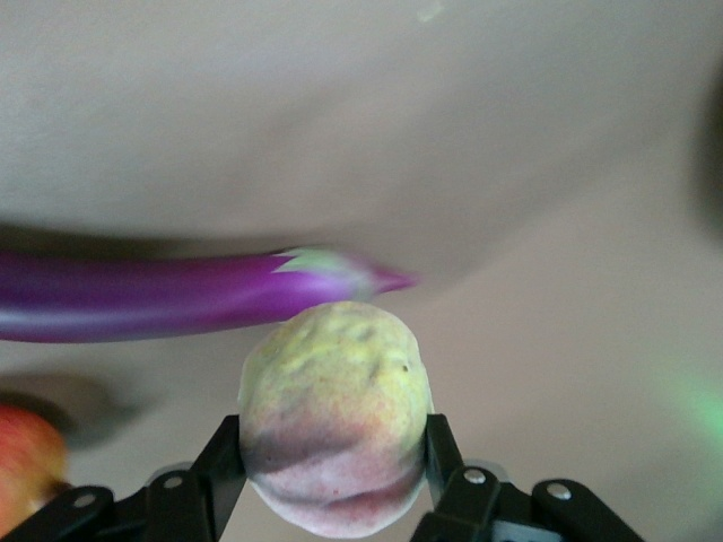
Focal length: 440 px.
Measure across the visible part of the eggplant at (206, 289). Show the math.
True span ≈ 3.7 cm
Edge pixels: (206, 258), (207, 330)
Span in pixels = √((207 − 206)² + (330 − 258)²) = 72 px
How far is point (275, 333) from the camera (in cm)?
15.8
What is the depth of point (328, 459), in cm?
12.5
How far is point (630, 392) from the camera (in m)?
0.360
